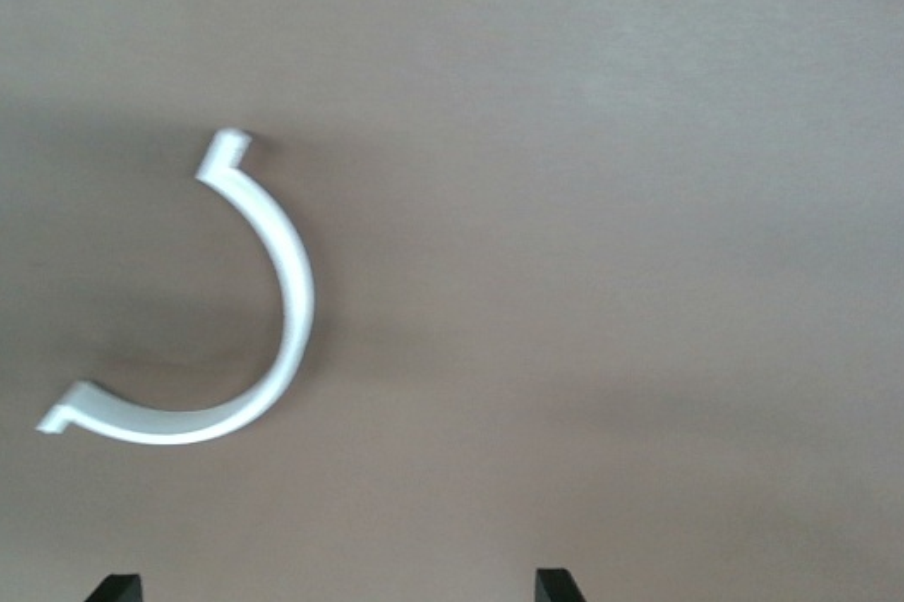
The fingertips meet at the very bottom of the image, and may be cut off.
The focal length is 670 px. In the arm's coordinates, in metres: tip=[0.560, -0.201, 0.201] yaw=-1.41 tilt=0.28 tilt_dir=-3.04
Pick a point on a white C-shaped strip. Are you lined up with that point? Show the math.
White C-shaped strip: at (88, 405)
Spot straight below the gripper: (370, 310)
Offset right in the image ≈ -0.155 m
Offset up in the image ≈ -0.047 m
Image right, in the arm's axes = (cos(yaw), sin(yaw)) = (cos(-1.41), sin(-1.41)) = (0.160, -0.987)
Image up, in the arm's axes = (-sin(yaw), cos(yaw)) = (0.987, 0.160)
Move = offset right × image right + offset up × image up = -0.155 × (0.160, -0.987) + (-0.047) × (0.987, 0.160) = (-0.071, 0.145) m
Target = tip + move = (0.560, -0.201) + (-0.071, 0.145) = (0.489, -0.056) m
Length of the move = √((-0.071)² + 0.145²) = 0.161 m
Lined up (within 0.02 m)? 0.161 ≥ 0.02, so no
